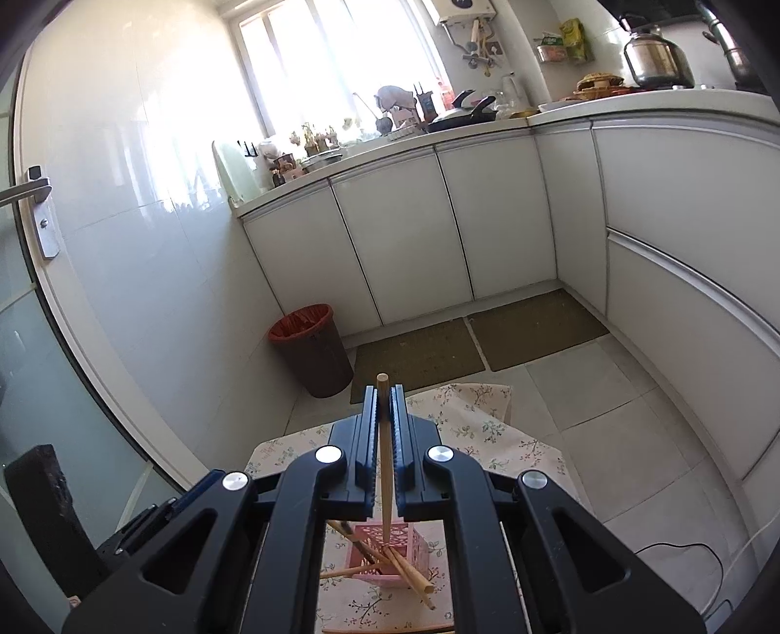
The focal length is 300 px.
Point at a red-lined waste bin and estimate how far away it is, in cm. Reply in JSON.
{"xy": [307, 340], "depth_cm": 100.1}
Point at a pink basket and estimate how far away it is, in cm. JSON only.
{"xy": [410, 549], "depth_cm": 25.9}
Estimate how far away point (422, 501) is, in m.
0.068
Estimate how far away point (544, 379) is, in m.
0.844
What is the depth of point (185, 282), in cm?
72.1
